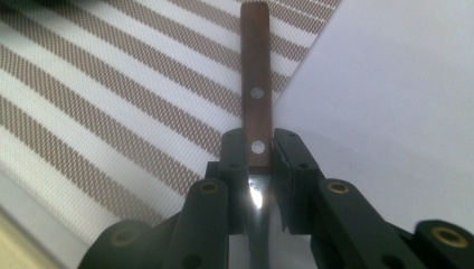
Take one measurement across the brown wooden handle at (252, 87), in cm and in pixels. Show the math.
Real size: about 1.1 cm
Endpoints: (241, 88), (269, 87)
Size in the image = sqrt((269 - 241)^2 + (88 - 87)^2) = 28 px
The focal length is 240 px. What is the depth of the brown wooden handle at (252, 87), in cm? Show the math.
Distance = focal length * real size / size in the image = 240 * 1.1 / 28 = 9.4 cm
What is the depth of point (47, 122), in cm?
12.0
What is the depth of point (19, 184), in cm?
10.9
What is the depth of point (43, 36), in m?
0.14
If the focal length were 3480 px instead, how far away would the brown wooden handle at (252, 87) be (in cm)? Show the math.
Distance = focal length * real size / size in the image = 3480 * 1.1 / 28 = 136.7 cm
